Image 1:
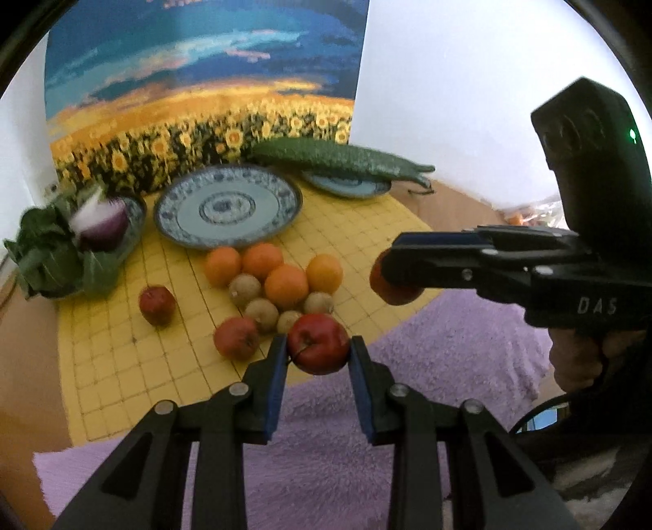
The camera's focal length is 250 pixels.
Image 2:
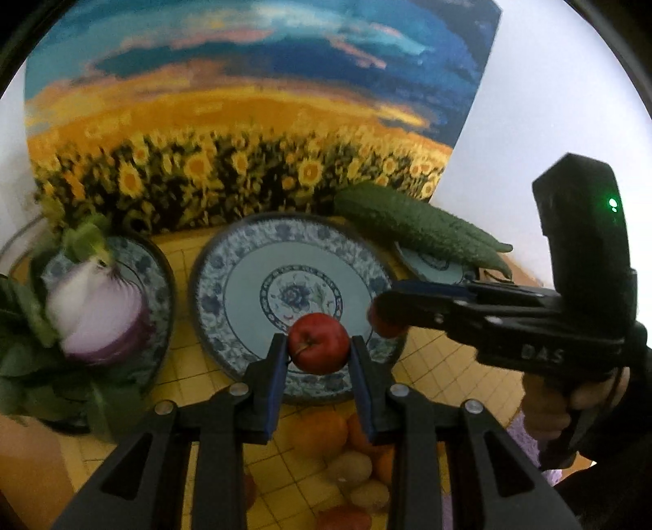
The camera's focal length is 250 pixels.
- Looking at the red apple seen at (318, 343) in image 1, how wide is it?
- Edge to edge, the red apple seen at (318, 343) in image 1 spans 2.9 cm.
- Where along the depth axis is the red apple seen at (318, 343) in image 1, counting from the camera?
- The distance from the camera to the red apple seen at (318, 343) in image 1 is 10.8 cm.
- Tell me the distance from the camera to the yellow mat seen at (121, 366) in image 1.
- Seen from the camera, the yellow mat seen at (121, 366) in image 1 lies at a depth of 14.3 cm.
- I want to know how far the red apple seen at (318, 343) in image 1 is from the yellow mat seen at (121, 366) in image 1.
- The direct distance between the red apple seen at (318, 343) in image 1 and the yellow mat seen at (121, 366) in image 1 works out to 16.2 cm.
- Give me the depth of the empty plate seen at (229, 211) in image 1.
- The camera sees the empty plate seen at (229, 211) in image 1 at a depth of 27.1 cm.
